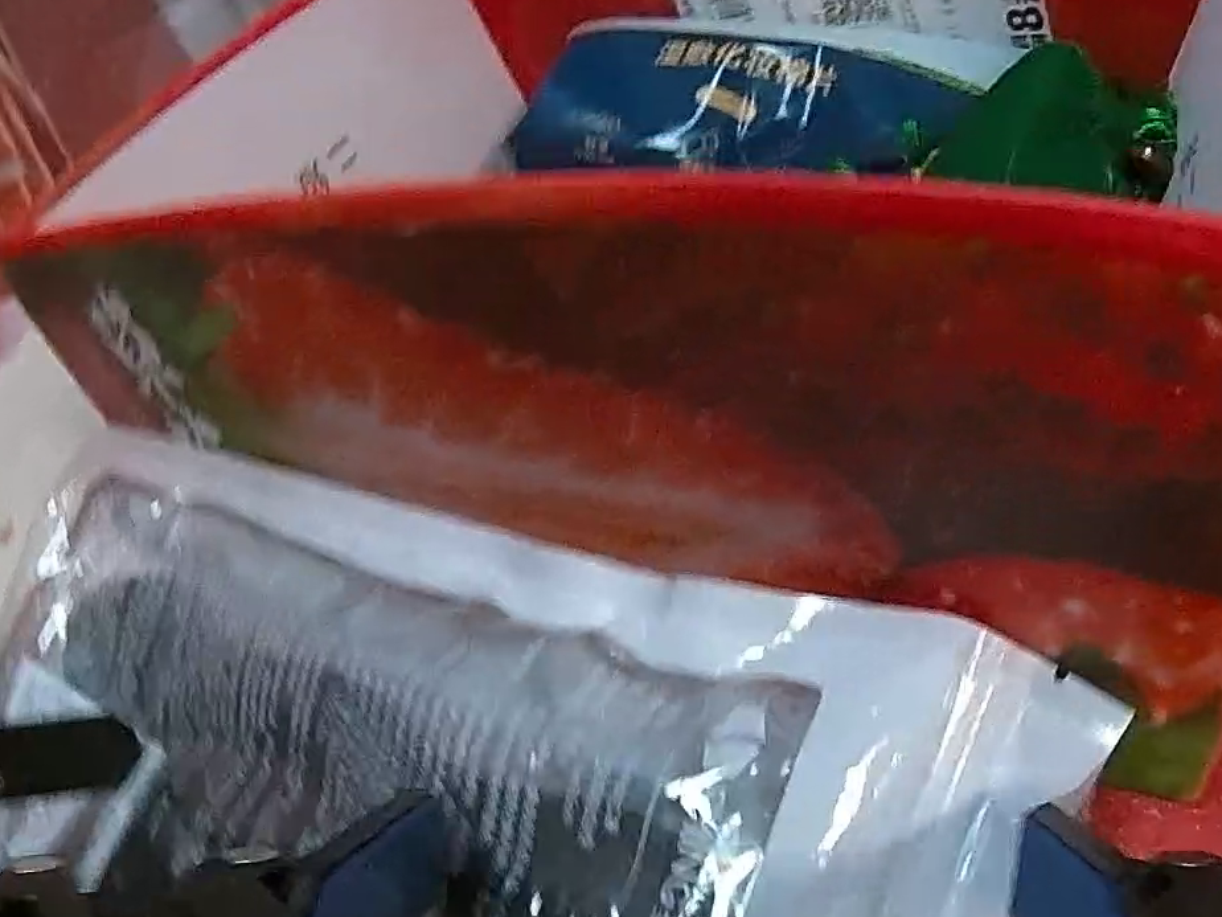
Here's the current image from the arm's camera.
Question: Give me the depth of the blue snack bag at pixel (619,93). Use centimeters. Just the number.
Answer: 27.1

